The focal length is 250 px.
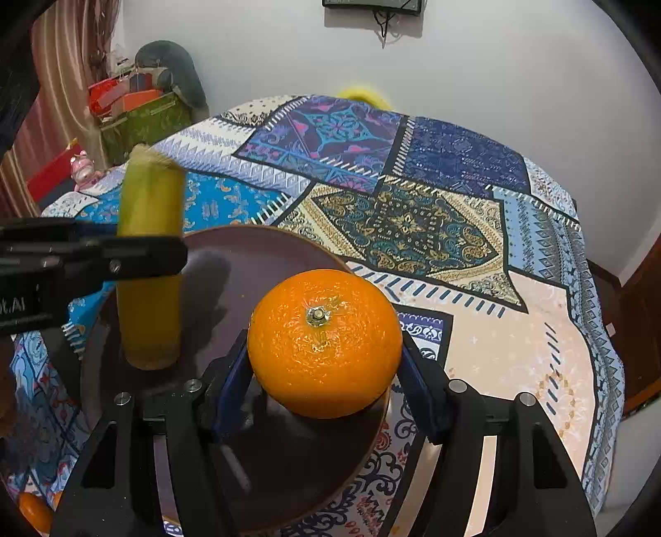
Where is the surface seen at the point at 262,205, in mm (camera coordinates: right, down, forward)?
(-63, -71, 256)

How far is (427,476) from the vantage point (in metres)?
0.10

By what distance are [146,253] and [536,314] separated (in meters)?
0.27

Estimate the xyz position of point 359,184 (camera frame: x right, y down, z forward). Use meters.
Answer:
(0.045, -0.110, 0.299)

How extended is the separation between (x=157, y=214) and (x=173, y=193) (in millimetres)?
13

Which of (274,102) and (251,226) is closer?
(251,226)

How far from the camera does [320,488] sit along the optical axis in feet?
0.27

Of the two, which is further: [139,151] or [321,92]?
[321,92]

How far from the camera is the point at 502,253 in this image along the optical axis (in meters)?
0.23

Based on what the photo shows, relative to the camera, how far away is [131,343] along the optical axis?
10.3 centimetres

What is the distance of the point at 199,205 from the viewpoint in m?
0.25

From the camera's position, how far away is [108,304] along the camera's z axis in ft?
0.45

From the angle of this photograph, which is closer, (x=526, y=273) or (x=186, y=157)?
(x=526, y=273)

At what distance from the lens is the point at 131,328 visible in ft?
0.33

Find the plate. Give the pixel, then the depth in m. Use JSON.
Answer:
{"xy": [265, 256], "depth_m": 0.168}

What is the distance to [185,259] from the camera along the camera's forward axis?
10.7cm

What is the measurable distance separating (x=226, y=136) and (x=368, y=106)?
0.860ft

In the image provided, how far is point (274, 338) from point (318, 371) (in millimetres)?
20
